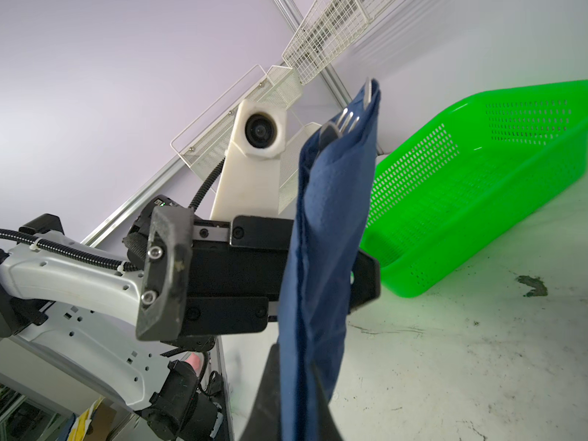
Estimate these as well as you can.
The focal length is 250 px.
How far from the camera would you say the spot at pixel (172, 76) is, in cm? A rough figure will do. Digits only. Answer: 61
How far is the spot at pixel (101, 135) from me, looking through this camera, in cm? A rough figure will do. Digits only. Answer: 58
Looking at this photo, what's the depth of the spot at pixel (136, 191), in cm? A rough figure will do. Digits only. Answer: 61
Could you estimate how far the spot at pixel (72, 154) is from the camera, in cm? A rough figure will do. Digits only. Answer: 56
From where the camera is, is the spot at pixel (542, 287) the more distant one compared to the spot at pixel (493, 136)? True or false? Answer: False
